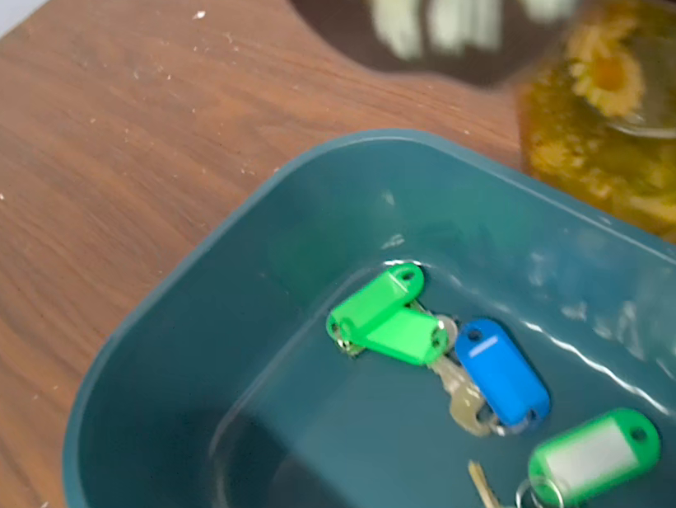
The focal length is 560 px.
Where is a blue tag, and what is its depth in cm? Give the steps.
Pixel: (495, 364)
Edge pixels: (467, 323), (534, 422)
Span in the image = √((534 − 467)² + (422 − 323)²) = 120 px
Real span ≈ 4.6 cm
Distance = focal length × real span ÷ span in the image = 560 × 4.6 ÷ 120 = 21.5 cm
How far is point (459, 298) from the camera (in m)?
0.24
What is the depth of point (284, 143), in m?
0.34
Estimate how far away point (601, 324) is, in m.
0.20
